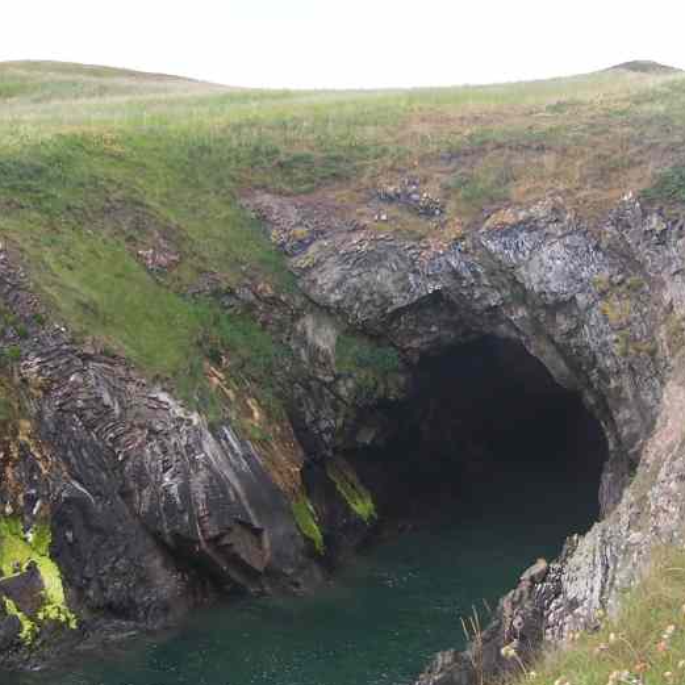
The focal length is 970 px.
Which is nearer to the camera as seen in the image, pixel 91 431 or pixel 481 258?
pixel 91 431

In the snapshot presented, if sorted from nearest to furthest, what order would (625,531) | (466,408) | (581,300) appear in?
(625,531), (581,300), (466,408)

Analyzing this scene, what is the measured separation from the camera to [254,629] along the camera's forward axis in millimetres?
25182

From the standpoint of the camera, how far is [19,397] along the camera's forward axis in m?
26.2

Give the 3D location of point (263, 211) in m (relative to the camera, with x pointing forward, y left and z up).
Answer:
(35.34, 2.86, 4.77)

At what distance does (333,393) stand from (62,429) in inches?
391

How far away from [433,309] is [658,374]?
27.1ft

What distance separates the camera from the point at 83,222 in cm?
3159

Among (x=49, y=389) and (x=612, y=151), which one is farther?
(x=612, y=151)

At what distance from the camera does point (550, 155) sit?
3497 cm

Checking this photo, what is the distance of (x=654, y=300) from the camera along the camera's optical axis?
2986 cm

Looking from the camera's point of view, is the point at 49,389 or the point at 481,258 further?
the point at 481,258

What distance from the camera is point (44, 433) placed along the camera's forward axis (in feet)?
84.7

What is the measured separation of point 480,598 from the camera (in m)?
27.7

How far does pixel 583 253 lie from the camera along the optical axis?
31307 mm

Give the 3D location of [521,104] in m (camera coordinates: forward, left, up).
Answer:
(39.89, -7.33, 9.75)

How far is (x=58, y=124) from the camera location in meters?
37.4

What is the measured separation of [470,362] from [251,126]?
42.6ft

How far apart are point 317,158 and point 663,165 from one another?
12.7 m

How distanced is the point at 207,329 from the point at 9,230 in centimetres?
662

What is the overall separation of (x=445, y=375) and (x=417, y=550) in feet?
27.6

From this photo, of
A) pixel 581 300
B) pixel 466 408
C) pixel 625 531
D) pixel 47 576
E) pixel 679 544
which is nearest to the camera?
pixel 679 544

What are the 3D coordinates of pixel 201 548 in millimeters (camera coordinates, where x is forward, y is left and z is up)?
(26543, 3881, -5695)
